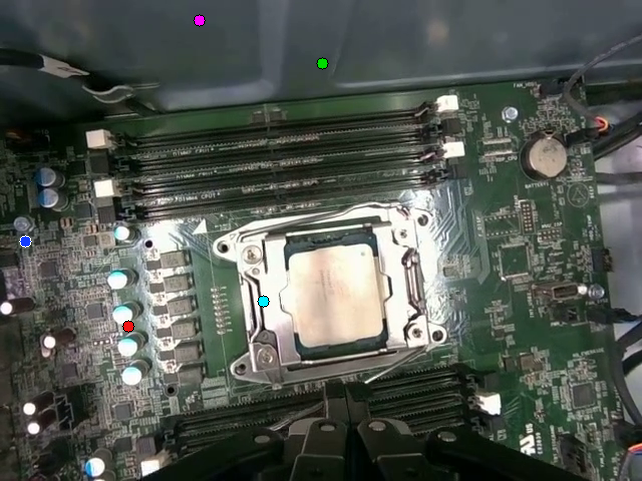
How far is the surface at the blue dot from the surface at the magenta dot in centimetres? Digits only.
12.2
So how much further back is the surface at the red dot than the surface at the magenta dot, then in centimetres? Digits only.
5.5
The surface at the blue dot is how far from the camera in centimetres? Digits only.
16.9
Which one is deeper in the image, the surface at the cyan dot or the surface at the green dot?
surface at the cyan dot
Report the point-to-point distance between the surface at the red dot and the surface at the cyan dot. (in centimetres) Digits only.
6.1
